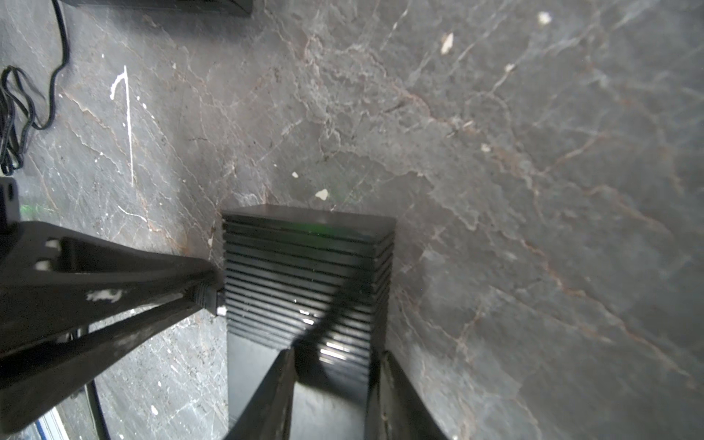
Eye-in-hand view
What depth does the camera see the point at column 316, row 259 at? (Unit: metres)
0.086 meters
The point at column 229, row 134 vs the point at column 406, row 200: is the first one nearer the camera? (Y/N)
N
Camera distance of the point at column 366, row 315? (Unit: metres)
0.082 meters
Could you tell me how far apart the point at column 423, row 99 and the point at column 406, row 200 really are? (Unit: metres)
0.035 meters
